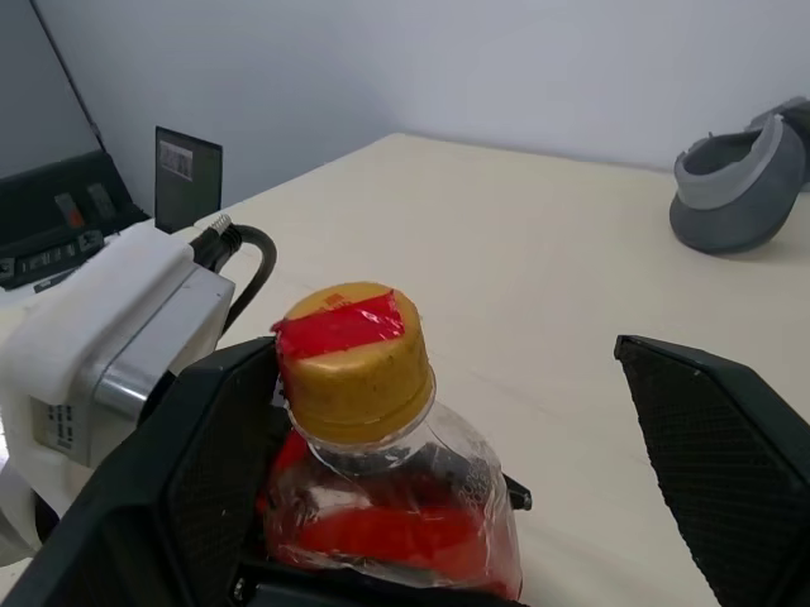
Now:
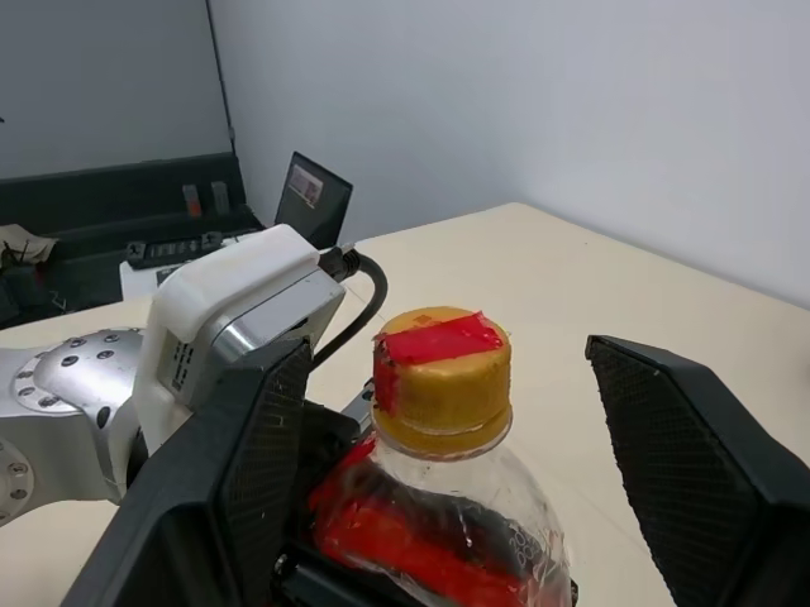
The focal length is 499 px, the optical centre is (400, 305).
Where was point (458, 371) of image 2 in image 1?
moved
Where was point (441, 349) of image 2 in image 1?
moved
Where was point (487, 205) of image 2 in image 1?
[369, 143]
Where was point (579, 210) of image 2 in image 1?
[455, 128]
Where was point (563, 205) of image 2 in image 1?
[440, 126]
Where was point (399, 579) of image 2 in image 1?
moved
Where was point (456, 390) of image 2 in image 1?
moved
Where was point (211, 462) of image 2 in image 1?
on the gripper
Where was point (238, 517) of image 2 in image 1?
on the gripper
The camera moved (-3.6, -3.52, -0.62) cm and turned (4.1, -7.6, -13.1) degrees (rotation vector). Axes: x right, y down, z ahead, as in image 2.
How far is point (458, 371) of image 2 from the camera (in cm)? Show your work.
Same point in image 1: it moved, so can't triangulate
Estimated depth: about 9.2 cm
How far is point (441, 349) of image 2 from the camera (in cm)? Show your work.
Same point in image 1: it moved, so can't triangulate
Estimated depth: about 9.7 cm
